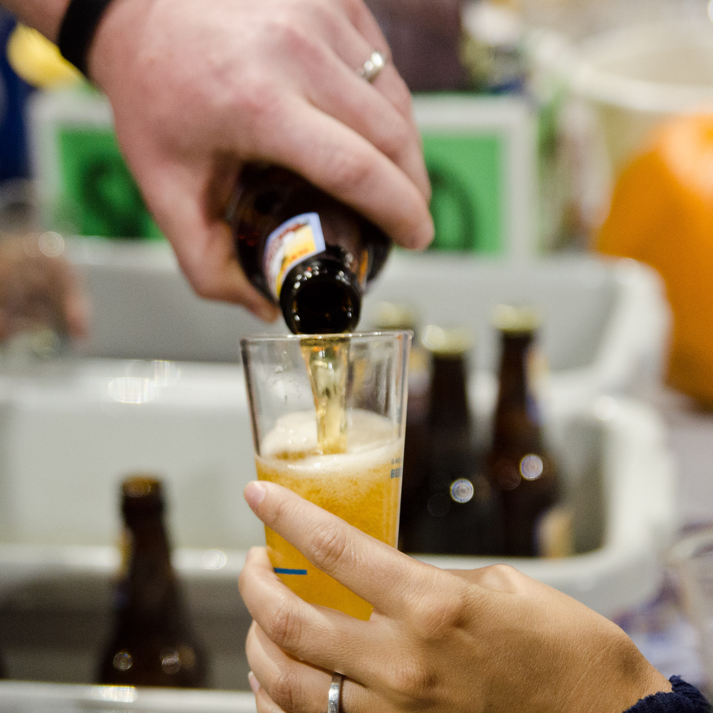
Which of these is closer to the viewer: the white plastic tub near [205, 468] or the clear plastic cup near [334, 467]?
the clear plastic cup
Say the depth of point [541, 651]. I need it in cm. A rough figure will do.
~60cm
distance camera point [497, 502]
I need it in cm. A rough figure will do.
~95cm
